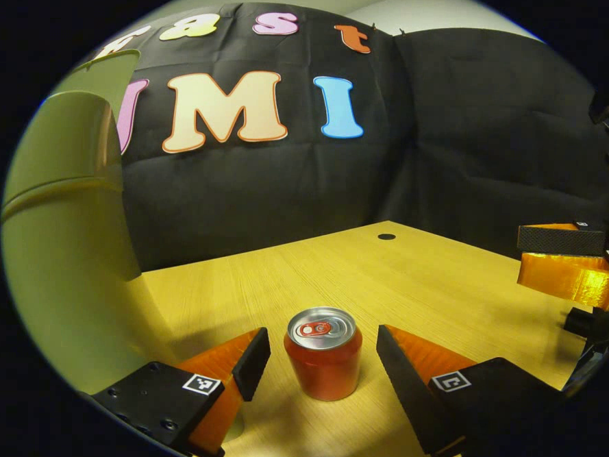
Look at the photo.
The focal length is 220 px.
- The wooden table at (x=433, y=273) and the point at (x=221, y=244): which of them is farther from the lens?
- My answer is the point at (x=221, y=244).
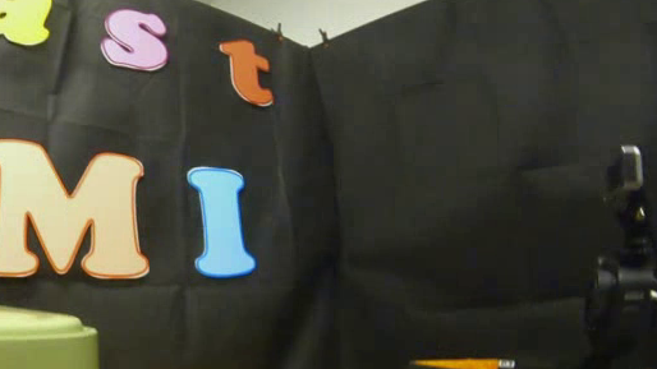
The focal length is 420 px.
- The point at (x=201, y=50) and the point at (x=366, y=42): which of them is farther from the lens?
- My answer is the point at (x=366, y=42).
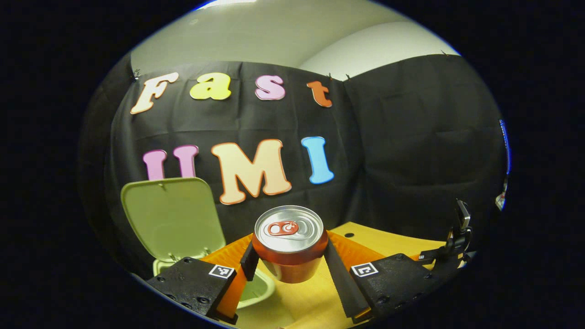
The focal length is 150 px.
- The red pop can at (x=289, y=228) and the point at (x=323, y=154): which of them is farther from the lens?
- My answer is the point at (x=323, y=154).
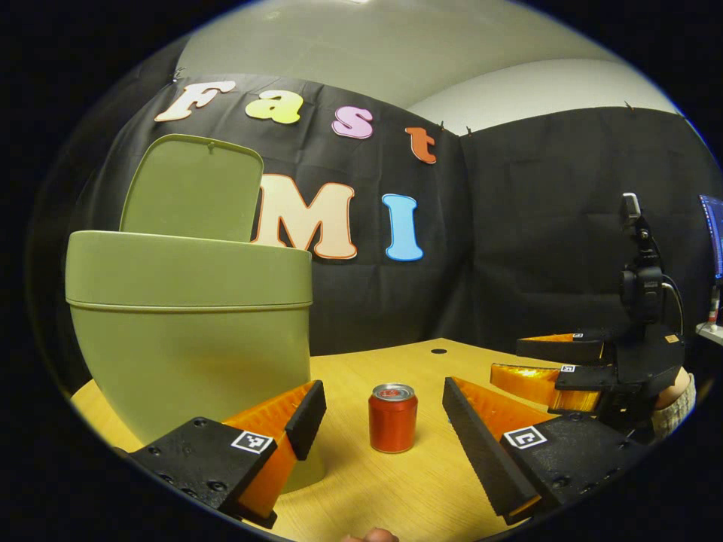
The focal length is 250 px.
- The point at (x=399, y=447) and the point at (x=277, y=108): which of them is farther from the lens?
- My answer is the point at (x=277, y=108).
